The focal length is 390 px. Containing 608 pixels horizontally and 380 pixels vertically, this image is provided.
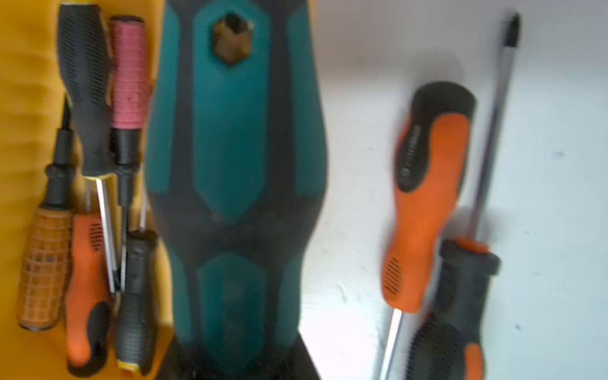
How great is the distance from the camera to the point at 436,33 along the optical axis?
0.201m

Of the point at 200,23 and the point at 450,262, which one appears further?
the point at 450,262

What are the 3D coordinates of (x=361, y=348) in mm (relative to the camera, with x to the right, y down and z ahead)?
(27, 75, 233)

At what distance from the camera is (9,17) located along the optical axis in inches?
6.58

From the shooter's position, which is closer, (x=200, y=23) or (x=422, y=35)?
(x=200, y=23)

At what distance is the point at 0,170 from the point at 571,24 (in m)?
0.285

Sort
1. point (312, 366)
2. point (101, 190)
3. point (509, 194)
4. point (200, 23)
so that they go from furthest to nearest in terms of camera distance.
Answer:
1. point (509, 194)
2. point (101, 190)
3. point (312, 366)
4. point (200, 23)

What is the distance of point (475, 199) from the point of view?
0.215 meters

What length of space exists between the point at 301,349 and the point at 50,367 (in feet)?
0.629

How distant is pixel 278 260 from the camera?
0.071 metres

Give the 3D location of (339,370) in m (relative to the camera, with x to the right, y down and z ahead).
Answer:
(0.015, 0.088, 0.235)

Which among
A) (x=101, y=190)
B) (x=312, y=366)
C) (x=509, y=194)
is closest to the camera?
(x=312, y=366)

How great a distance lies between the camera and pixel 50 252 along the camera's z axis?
0.653 ft

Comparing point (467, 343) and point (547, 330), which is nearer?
point (467, 343)

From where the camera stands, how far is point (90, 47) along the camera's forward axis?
16.2 cm

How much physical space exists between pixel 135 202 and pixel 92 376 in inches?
3.53

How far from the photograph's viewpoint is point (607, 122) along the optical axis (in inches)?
8.19

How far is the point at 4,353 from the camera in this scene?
192 millimetres

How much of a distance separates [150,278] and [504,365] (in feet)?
0.597

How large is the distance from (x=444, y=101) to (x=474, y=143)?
3.8cm

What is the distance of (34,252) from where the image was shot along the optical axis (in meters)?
0.196

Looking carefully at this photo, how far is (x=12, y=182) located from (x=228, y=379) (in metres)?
0.182

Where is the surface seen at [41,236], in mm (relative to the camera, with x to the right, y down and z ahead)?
(-143, 24, 197)
